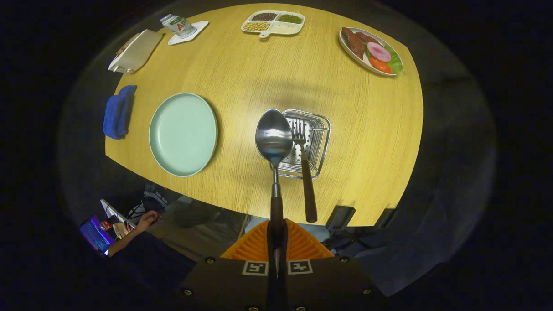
- Estimate the distance from the camera to the table located at (238, 75).
- Roughly 28.2 centimeters from the viewpoint.
- Please report the distance between the lens and the spoon located at (274, 137).
- Maybe 15.5 centimeters.
- Along the viewing direction, how far away is the surface at (169, 119)?
- 29.5 centimeters.
- Find the real distance, not the image one, between the surface at (244, 125) and the table located at (238, 75).
- My estimate is 13.7 centimeters.
- Where along the depth axis is the surface at (367, 124), counting from the camera?
- 29.2 centimeters from the camera.
- Which of the surface at (291, 158) and the surface at (266, 217) is at the greater distance from the camera?
- The surface at (266, 217) is deeper.
- How far away does the surface at (281, 171) sit from the point where this was shot?
- Roughly 32.1 centimeters.
- I want to know how far the surface at (244, 125) is from the camera.
- Somewhere near 30.4 centimeters.
